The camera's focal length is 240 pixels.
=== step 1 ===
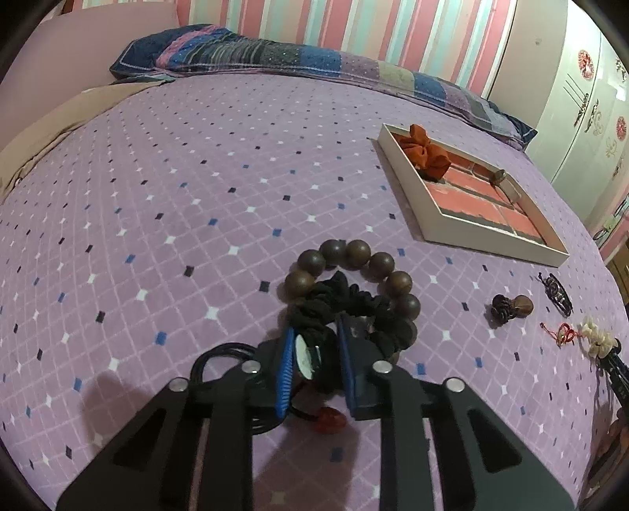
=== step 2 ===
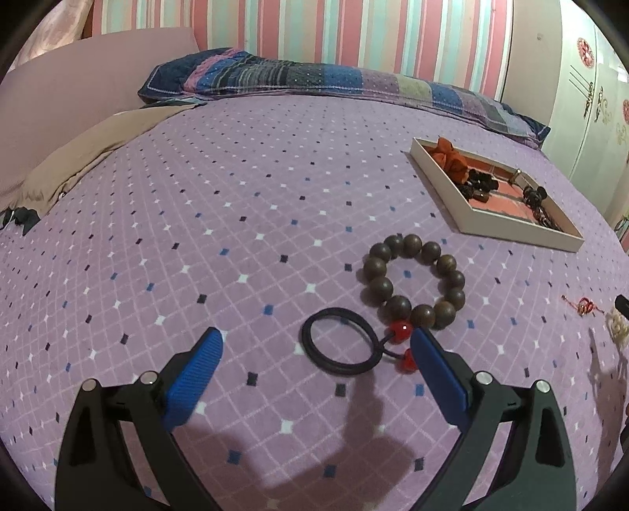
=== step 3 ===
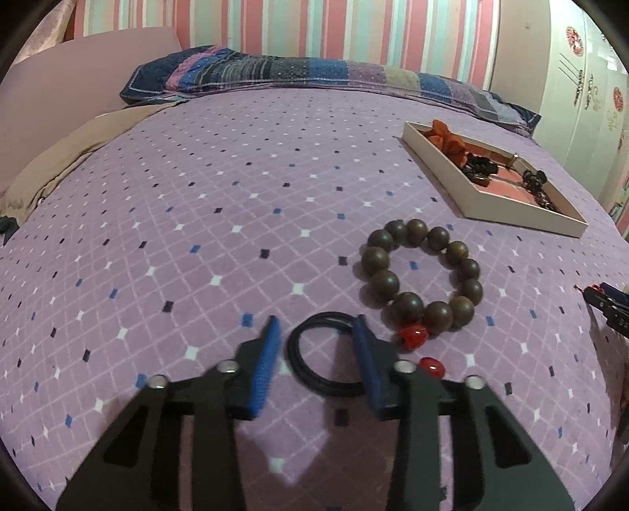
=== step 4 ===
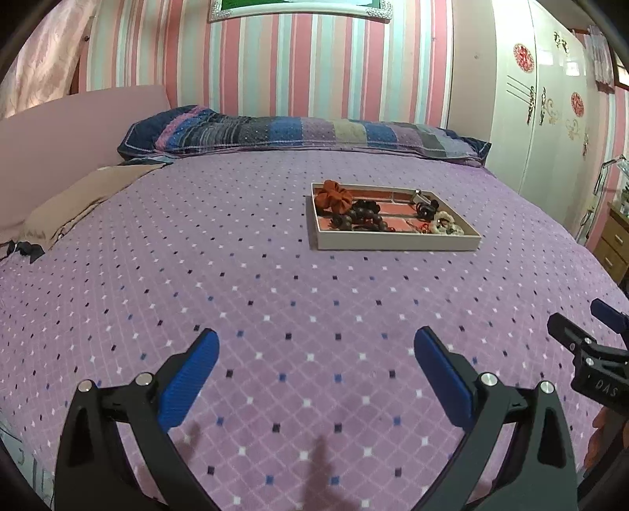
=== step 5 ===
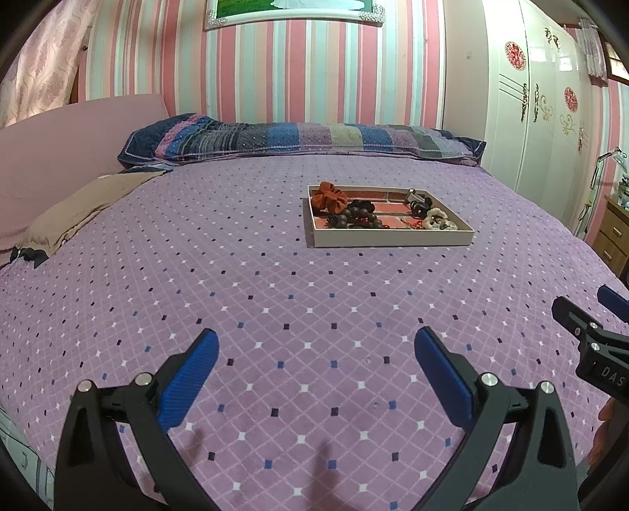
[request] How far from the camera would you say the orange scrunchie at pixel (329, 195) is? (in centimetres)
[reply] 48.9
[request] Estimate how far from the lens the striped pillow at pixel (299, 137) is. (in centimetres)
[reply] 112.6
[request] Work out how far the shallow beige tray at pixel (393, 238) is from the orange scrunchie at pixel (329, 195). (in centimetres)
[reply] 16.2
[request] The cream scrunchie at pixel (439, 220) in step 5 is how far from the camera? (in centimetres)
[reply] 46.5
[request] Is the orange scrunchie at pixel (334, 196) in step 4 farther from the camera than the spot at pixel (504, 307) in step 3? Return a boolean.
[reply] true
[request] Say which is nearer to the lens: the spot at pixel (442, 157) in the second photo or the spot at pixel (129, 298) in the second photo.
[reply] spot at pixel (129, 298) in the second photo
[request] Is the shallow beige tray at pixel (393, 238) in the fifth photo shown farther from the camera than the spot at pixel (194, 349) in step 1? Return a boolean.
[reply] true
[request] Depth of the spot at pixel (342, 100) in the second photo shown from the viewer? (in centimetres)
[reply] 79.8
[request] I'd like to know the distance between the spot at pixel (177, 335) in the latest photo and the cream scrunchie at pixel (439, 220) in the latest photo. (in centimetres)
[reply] 51.2
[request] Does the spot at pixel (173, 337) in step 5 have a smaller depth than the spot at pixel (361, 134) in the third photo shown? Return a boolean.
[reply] true
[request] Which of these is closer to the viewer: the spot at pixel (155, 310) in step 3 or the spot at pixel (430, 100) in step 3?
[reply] spot at pixel (155, 310) in step 3
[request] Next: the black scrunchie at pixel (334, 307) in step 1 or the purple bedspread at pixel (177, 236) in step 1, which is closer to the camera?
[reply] black scrunchie
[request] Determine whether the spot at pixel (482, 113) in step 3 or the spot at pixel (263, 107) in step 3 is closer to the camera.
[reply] spot at pixel (263, 107) in step 3
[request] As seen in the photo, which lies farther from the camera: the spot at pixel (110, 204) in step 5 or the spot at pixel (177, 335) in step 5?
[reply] spot at pixel (110, 204) in step 5
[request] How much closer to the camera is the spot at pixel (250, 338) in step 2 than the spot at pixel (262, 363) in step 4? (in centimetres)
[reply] 7.2
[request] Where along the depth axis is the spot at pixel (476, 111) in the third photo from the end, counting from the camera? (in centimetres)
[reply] 82.6
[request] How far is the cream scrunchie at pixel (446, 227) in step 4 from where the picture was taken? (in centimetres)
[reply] 44.9
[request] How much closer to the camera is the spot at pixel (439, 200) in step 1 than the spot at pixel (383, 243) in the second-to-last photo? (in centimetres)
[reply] 11.9
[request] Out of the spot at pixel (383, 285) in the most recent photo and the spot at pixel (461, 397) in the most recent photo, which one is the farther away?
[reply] spot at pixel (383, 285) in the most recent photo
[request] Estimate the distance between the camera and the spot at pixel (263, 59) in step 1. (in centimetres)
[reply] 71.8
